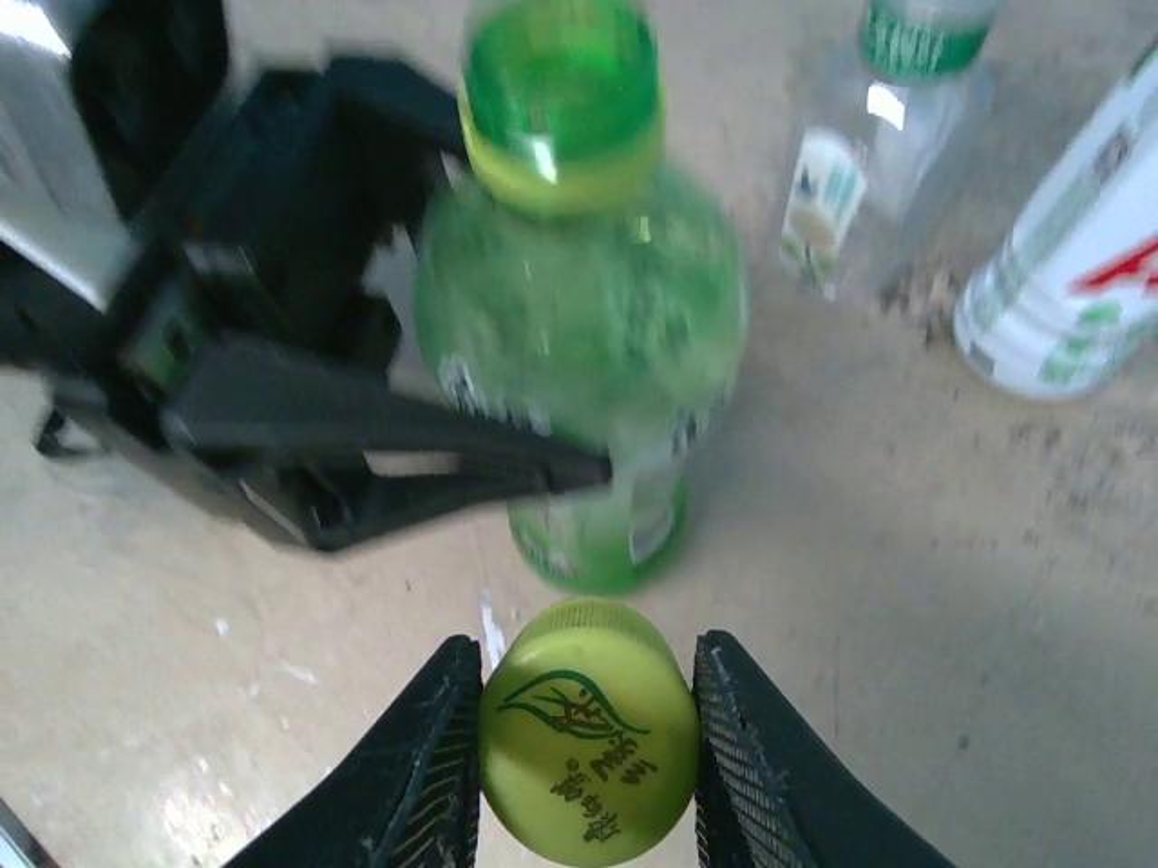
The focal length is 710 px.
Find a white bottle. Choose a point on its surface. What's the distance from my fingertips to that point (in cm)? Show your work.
Where the fingertips would meet: at (590, 671), depth ≈ 9.6 cm
White bottle: at (898, 103), depth ≈ 23.8 cm
Ahead = object depth − fingertip depth = 23.8 − 9.6 = 14.2 cm
Right of the fingertips ≈ 10.7 cm
Down from the fingertips ≈ -14.3 cm
Straight-line distance = √(ahead² + right² + down²) = √(14.2² + 10.7² + (-14.3)²) = 22.8 cm
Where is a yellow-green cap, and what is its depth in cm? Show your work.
Position in the image: (588, 724)
Opposite edges: (480, 733), (697, 733)
Span in pixels = 697 − 480 = 217 px
Real span ≈ 2.7 cm
Depth = focal length × real span ÷ span in pixels = 710 × 2.7 ÷ 217 = 8.8 cm
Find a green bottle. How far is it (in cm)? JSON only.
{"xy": [581, 302], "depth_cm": 11.7}
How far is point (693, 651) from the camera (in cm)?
26.8
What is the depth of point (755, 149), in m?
0.376
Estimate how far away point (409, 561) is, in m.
0.290
